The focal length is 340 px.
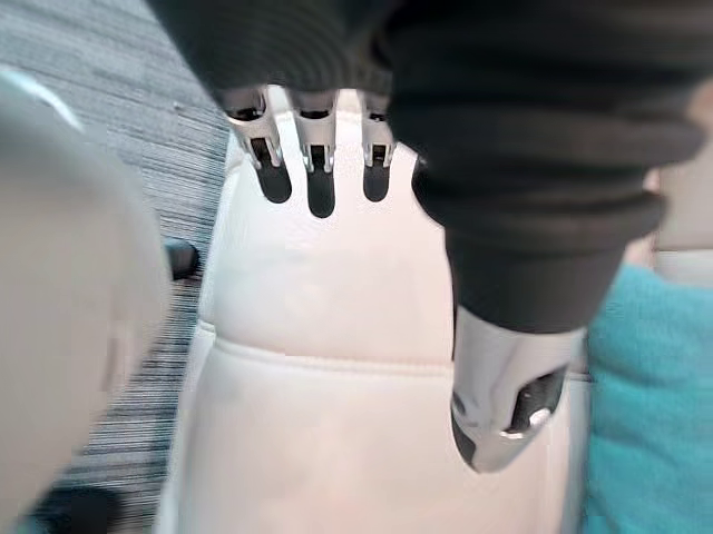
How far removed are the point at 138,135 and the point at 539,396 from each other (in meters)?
0.648

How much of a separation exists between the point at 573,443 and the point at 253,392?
0.325 m

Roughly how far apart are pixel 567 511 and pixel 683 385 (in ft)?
0.538

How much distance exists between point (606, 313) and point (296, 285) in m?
0.313

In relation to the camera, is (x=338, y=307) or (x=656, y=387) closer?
(x=338, y=307)

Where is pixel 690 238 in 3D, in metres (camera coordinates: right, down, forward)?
(0.464, -0.053, 0.481)

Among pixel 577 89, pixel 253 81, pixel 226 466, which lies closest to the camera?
pixel 577 89

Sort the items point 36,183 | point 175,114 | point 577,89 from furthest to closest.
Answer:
point 175,114, point 36,183, point 577,89

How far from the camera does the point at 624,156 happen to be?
0.144 feet

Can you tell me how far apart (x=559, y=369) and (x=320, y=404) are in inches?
7.33

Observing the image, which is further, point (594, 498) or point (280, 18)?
point (594, 498)

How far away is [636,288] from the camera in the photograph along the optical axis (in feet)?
1.080

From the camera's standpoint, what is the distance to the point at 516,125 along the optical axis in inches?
1.72

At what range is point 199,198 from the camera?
1.827ft

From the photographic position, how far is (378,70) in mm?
63

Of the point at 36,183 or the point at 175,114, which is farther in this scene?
the point at 175,114

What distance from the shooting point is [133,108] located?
52.4 centimetres

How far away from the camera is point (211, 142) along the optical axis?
572 millimetres

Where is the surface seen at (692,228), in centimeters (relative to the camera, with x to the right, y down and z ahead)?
(46.7, -6.7, 48.1)

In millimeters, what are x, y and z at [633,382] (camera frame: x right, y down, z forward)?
(254, 101, 320)

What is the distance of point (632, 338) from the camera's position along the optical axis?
32.4 centimetres

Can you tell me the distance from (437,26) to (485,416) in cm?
7.1

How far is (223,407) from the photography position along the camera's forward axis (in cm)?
22.9
